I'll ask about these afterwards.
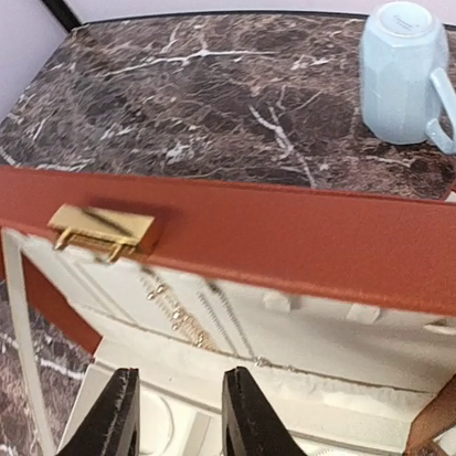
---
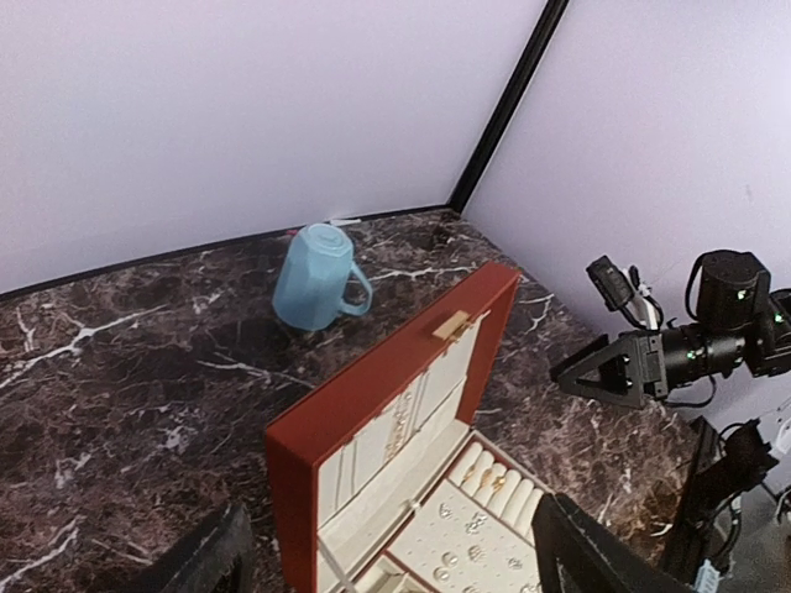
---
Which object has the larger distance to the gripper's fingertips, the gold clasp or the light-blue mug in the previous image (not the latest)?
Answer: the light-blue mug
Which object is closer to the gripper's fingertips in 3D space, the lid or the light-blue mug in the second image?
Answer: the lid
